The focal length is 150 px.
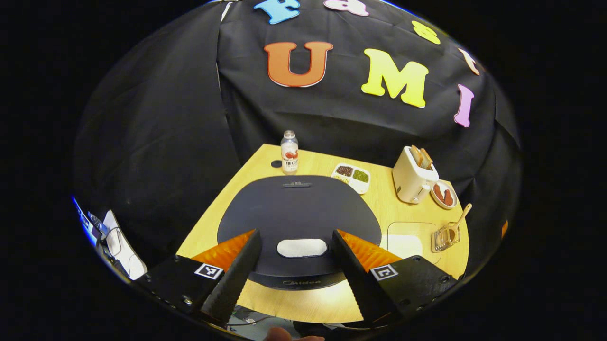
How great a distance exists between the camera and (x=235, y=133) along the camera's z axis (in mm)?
786

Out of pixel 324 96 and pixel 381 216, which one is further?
pixel 324 96

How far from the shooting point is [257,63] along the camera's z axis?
1.668 feet

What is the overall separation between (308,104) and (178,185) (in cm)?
79.9

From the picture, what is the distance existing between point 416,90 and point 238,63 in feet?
2.781

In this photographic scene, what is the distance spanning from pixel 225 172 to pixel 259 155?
1.142 ft

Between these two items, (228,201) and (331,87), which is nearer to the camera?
(228,201)

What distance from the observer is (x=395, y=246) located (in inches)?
12.21

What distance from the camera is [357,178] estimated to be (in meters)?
0.550

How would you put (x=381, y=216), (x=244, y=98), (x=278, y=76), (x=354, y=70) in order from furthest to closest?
(x=244, y=98) → (x=278, y=76) → (x=354, y=70) → (x=381, y=216)

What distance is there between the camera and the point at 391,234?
0.350 metres

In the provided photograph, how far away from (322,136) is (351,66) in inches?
16.43

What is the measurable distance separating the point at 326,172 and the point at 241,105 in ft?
1.893

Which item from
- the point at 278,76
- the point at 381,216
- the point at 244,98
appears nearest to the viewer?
the point at 381,216

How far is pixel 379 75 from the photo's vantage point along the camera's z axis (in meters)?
0.467

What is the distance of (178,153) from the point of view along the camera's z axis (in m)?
0.543

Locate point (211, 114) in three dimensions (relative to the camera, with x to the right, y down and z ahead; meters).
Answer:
(-0.454, -0.327, 0.618)

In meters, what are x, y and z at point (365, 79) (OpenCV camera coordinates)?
(0.278, -0.456, 0.502)

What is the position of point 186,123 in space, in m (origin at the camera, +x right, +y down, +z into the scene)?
(-0.537, -0.252, 0.521)

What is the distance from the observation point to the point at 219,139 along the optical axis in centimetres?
72.5

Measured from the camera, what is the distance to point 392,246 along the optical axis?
314 millimetres

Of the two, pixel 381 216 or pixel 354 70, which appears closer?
pixel 381 216

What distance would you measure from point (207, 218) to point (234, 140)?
1.909 feet
